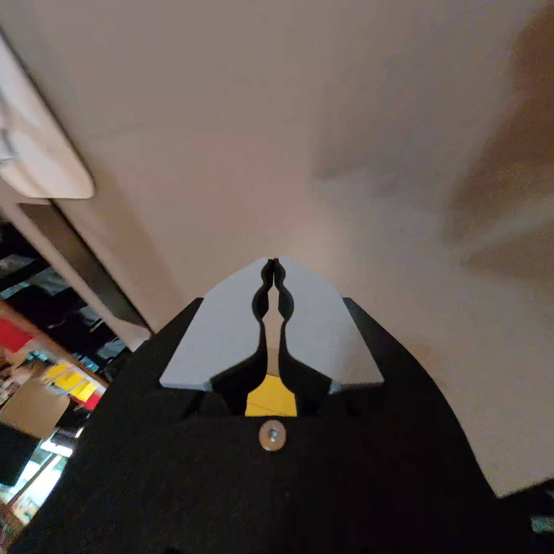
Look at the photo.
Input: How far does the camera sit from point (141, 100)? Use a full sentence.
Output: The camera sees point (141, 100) at a depth of 0.162 metres.
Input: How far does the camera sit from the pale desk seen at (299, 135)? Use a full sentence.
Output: The camera sees the pale desk seen at (299, 135) at a depth of 0.139 metres.
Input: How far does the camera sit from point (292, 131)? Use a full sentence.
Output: The camera sees point (292, 131) at a depth of 0.139 metres.
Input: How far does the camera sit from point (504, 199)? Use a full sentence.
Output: The camera sees point (504, 199) at a depth of 0.121 metres.
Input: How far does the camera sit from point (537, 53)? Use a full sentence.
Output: The camera sees point (537, 53) at a depth of 0.090 metres.
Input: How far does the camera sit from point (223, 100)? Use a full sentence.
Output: The camera sees point (223, 100) at a depth of 0.142 metres.
